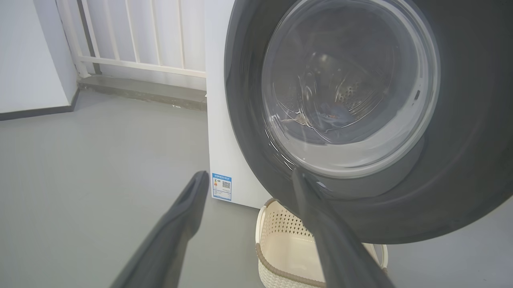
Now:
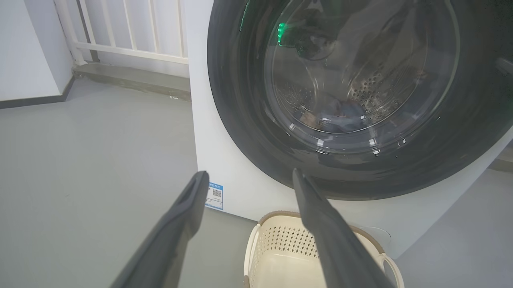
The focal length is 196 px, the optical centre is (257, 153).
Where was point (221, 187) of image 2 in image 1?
[230, 179]
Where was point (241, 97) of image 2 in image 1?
[248, 99]
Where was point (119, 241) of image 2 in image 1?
[140, 229]
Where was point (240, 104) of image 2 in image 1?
[248, 105]
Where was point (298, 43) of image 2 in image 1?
[293, 57]
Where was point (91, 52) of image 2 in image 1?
[94, 65]
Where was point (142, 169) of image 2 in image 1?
[153, 170]
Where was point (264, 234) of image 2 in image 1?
[269, 217]
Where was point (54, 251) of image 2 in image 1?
[81, 240]
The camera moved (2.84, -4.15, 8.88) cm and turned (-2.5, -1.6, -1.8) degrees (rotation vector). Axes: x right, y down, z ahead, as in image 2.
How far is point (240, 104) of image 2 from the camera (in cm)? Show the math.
In image 1: (248, 105)
Lens distortion: small
Corrected for the turn = (248, 105) rotated by (2.5, 1.6, 1.8) degrees = (255, 96)
Parallax in x = 255 − 240 = 15 px
Pixels from centre = 255 − 257 = -2 px
Depth = (focal length × move right − pixels from centre × move ahead) / parallax = (196 × 2.84 − (-2) × 8.88) / 15 = (556.64 − (-17.76)) / 15 = 574.4 / 15 = 38.3 cm
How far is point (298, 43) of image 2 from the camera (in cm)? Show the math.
In image 1: (293, 57)
Lens distortion: small
Corrected for the turn = (293, 57) rotated by (2.5, 1.6, 1.8) degrees = (303, 47)
Parallax in x = 303 − 298 = 5 px, too small to triangulate
Depth by eye ≈ 33.4 cm
